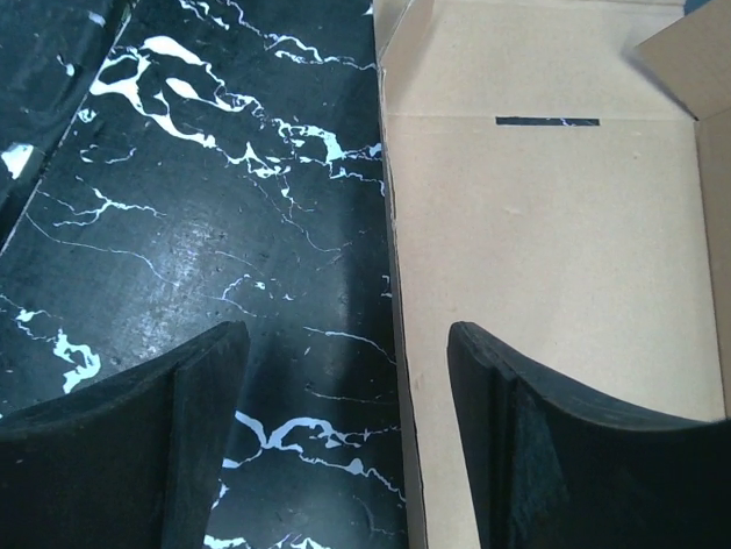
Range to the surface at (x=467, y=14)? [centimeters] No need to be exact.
23 centimeters
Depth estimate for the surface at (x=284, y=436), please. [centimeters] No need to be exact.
20 centimeters
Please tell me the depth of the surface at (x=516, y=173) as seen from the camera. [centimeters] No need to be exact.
23 centimeters
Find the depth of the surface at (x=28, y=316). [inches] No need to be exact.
7 inches
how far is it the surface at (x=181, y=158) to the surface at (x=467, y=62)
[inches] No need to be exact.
6 inches
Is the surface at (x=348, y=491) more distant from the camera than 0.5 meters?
no
